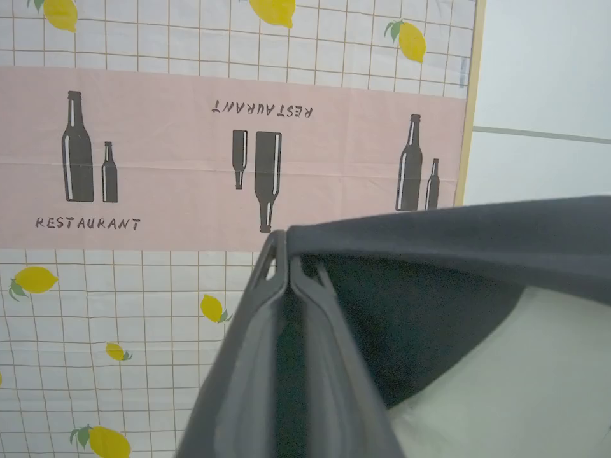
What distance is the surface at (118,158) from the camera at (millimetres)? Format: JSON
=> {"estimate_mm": 472}
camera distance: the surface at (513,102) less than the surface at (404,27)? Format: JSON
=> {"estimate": false}
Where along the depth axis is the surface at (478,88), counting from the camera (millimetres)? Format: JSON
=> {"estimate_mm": 590}
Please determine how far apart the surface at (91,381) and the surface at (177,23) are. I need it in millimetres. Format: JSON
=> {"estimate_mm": 637}
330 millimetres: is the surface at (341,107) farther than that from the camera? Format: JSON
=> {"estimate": true}
